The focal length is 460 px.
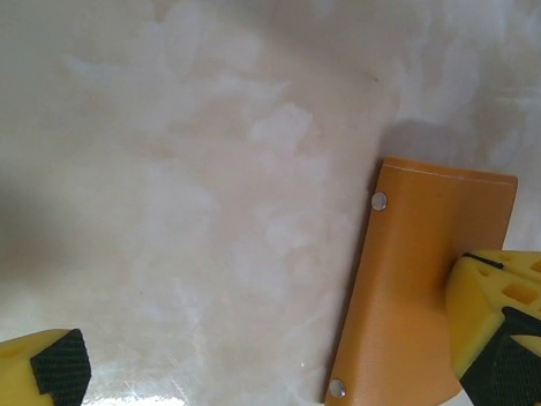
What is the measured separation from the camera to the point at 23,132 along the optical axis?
98 mm

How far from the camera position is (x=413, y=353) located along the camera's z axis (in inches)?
7.08

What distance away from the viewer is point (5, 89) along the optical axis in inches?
3.69

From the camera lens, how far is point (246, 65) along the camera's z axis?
0.404ft

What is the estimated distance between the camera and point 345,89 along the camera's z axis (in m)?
0.146

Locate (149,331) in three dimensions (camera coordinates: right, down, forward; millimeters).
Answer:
(-34, 36, 129)

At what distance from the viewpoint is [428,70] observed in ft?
0.546

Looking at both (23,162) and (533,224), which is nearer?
(23,162)

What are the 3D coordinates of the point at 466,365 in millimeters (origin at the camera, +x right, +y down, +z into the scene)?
(66, 54, 151)

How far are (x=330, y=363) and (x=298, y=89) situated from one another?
0.356 ft

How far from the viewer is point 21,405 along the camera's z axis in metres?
0.075

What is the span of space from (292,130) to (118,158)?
53mm

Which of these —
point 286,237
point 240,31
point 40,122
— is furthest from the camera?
point 286,237

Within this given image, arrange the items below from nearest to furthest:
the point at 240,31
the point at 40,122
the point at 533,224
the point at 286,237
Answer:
the point at 40,122
the point at 240,31
the point at 286,237
the point at 533,224

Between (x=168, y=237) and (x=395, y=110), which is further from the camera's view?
(x=395, y=110)

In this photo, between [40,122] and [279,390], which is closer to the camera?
[40,122]

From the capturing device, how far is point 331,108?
145mm

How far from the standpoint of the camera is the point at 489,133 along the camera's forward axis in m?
0.202

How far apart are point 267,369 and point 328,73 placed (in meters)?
0.102

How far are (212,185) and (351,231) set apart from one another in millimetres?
61

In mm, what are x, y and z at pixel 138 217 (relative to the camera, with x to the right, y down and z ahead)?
(-34, 4, 118)

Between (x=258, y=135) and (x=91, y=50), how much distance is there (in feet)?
0.164

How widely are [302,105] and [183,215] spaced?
0.160 ft
